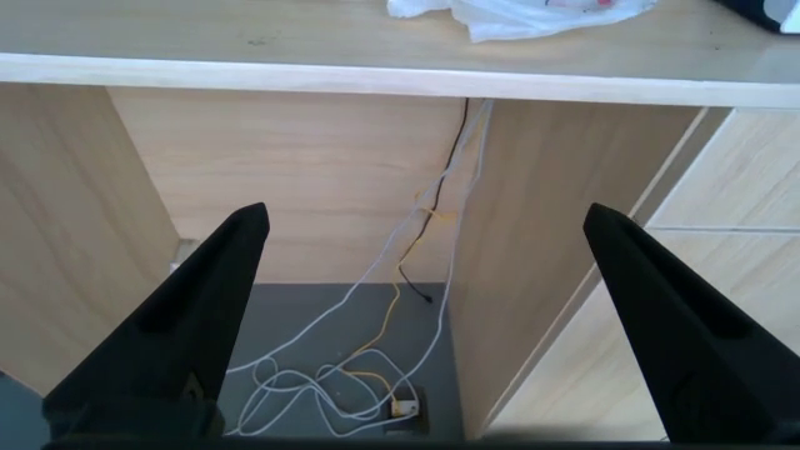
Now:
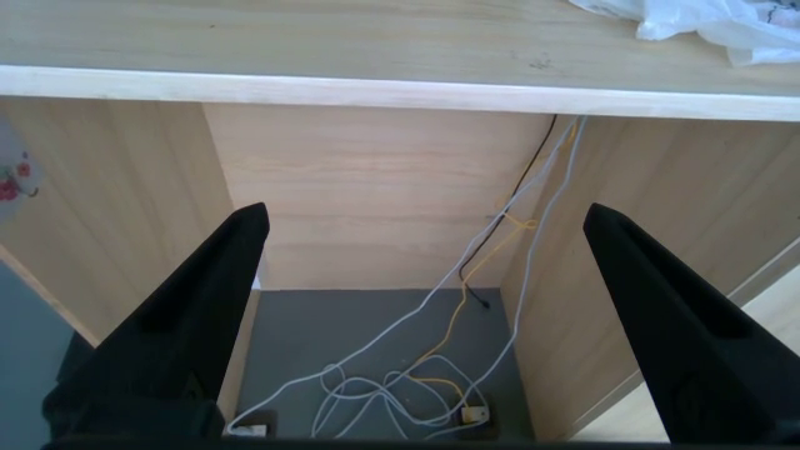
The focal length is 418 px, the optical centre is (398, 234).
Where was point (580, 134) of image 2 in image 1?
[488, 123]
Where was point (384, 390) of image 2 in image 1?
[314, 383]
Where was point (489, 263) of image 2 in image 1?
[428, 256]
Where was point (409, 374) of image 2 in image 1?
[342, 367]
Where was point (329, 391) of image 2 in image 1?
[259, 384]
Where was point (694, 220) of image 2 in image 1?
[555, 206]
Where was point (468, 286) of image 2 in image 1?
[408, 281]
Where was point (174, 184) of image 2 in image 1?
[65, 174]
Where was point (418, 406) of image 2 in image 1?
[347, 400]
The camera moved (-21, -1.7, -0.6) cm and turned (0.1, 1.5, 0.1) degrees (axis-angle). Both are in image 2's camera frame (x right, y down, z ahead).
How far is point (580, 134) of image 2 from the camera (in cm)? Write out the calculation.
Same point in image 1: (488, 123)
Lens distortion: small
Corrected for the turn = (488, 123) rotated by (-0.1, -1.5, -0.1) degrees = (476, 124)
Parallax in x = 476 - 580 = -104 px
Pixels from centre = 476 - 398 = 78 px
Depth = (focal length * move right - pixels from centre * move ahead) / parallax = (418 * (-21) - 78 * (-0.6)) / (-104) = (-8778 - (-46.8)) / (-104) = -8731.2 / (-104) = 84.0 cm
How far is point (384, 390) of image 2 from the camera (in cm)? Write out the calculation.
Same point in image 1: (314, 383)
Lens distortion: small
Corrected for the turn = (314, 383) rotated by (-0.1, -1.5, -0.1) degrees = (303, 385)
Parallax in x = 303 - 384 = -81 px
Pixels from centre = 303 - 398 = -95 px
Depth = (focal length * move right - pixels from centre * move ahead) / parallax = (418 * (-21) - (-95) * (-0.6)) / (-81) = (-8778 - 57) / (-81) = -8835 / (-81) = 109.1 cm
